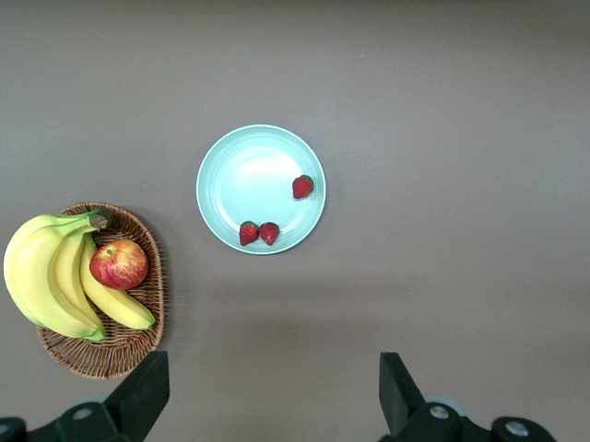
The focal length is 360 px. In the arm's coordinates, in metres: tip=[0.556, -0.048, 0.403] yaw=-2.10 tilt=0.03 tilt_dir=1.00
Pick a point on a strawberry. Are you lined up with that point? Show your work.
Strawberry: at (301, 183)
Where the gripper would land: (298, 243)
Offset right in the picture ≈ 0.007 m
Offset up in the picture ≈ 0.091 m
Picture right, in the arm's axes = (cos(yaw), sin(yaw)) = (cos(-2.10), sin(-2.10)) = (-0.505, -0.863)
Picture up, in the arm's axes = (-sin(yaw), cos(yaw)) = (0.863, -0.505)
Move = offset right · picture right + offset up · picture up = 0.007 · (-0.505, -0.863) + 0.091 · (0.863, -0.505) = (0.075, -0.052) m
Goal = tip + move = (0.556, -0.048) + (0.075, -0.052) = (0.631, -0.100) m
Distance to move = √(0.075² + (-0.052)²) = 0.091 m
Lined up (within 0.02 m)? 0.091 ≥ 0.02, so no
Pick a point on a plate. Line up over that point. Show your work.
Plate: at (249, 170)
Where the gripper would land: (298, 243)
Offset right in the picture ≈ -0.076 m
Offset up in the picture ≈ 0.113 m
Picture right, in the arm's axes = (cos(yaw), sin(yaw)) = (cos(-2.10), sin(-2.10)) = (-0.505, -0.863)
Picture up, in the arm's axes = (-sin(yaw), cos(yaw)) = (0.863, -0.505)
Move = offset right · picture right + offset up · picture up = -0.076 · (-0.505, -0.863) + 0.113 · (0.863, -0.505) = (0.136, 0.009) m
Goal = tip + move = (0.556, -0.048) + (0.136, 0.009) = (0.692, -0.039) m
Distance to move = √(0.136² + 0.009²) = 0.136 m
Already lined up (within 0.02 m)? 0.136 ≥ 0.02, so no
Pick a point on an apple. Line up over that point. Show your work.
Apple: at (120, 264)
Where the gripper would land: (298, 243)
Offset right in the picture ≈ -0.255 m
Offset up in the picture ≈ -0.019 m
Picture right, in the arm's axes = (cos(yaw), sin(yaw)) = (cos(-2.10), sin(-2.10)) = (-0.505, -0.863)
Picture up, in the arm's axes = (-sin(yaw), cos(yaw)) = (0.863, -0.505)
Move = offset right · picture right + offset up · picture up = -0.255 · (-0.505, -0.863) + (-0.019) · (0.863, -0.505) = (0.112, 0.230) m
Goal = tip + move = (0.556, -0.048) + (0.112, 0.230) = (0.668, 0.182) m
Distance to move = √(0.112² + 0.230²) = 0.256 m
Already lined up (within 0.02 m)? 0.256 ≥ 0.02, so no
